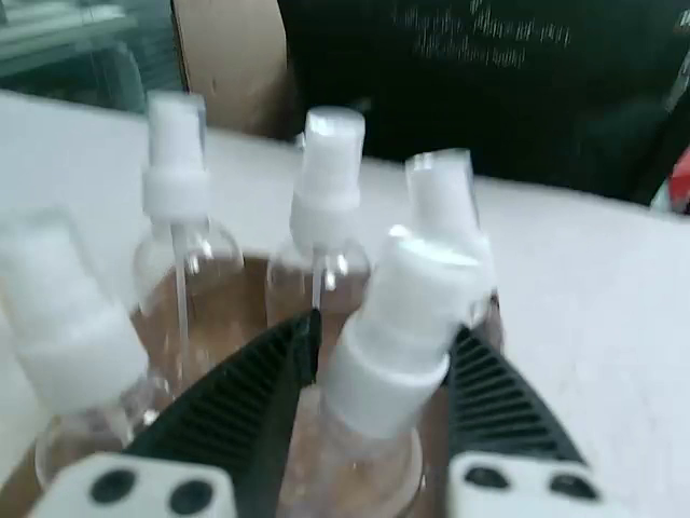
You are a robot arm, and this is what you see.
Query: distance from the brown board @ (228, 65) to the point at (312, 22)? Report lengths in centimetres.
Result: 76.7 cm
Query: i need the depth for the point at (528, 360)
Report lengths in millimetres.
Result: 287 mm
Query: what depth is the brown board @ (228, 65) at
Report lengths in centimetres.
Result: 119.0 cm
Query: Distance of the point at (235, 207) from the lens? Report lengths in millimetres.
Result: 399 mm
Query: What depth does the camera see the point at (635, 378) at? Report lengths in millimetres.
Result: 281 mm
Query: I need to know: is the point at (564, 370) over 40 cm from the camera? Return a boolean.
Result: false
